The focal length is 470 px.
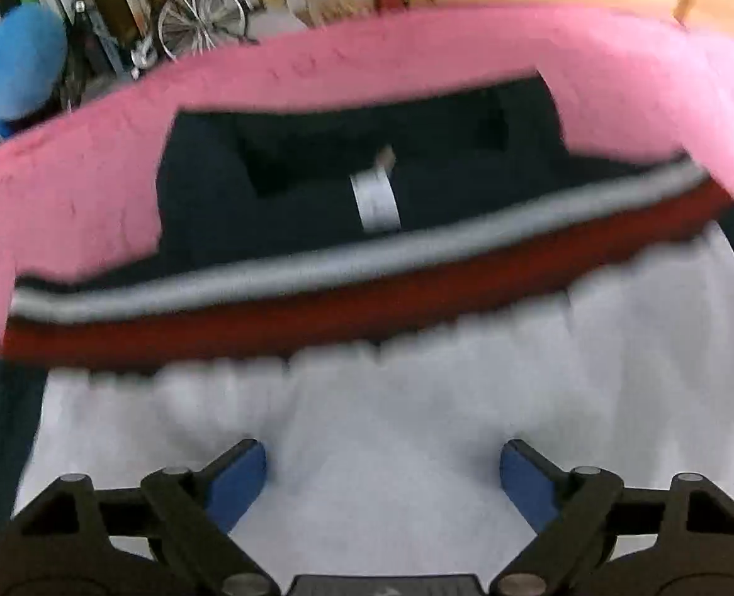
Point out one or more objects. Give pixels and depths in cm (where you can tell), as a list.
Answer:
- model bicycle (186,16): 28.0 cm
- blue cap (19,70): 22.2 cm
- white label (376,202)

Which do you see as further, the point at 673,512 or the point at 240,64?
the point at 240,64

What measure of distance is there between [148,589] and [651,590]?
0.074 m

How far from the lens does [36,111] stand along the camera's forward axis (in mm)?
255

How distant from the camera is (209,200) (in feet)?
0.604

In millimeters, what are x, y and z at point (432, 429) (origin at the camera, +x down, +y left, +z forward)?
(43, -21, 150)

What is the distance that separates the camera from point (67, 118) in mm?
279

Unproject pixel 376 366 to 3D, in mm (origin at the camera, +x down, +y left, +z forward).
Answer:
(23, -3, 158)

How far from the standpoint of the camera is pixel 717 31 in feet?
1.091

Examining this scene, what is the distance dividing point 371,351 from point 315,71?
20.9 cm

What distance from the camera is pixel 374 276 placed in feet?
0.545

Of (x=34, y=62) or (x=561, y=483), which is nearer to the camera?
(x=561, y=483)

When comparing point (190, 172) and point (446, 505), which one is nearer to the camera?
point (446, 505)

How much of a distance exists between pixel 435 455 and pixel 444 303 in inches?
2.03

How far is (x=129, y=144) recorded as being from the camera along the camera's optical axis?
0.857ft

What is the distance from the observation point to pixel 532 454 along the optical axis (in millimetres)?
121

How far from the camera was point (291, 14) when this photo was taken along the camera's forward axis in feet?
0.958

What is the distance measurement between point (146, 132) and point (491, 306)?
0.769ft
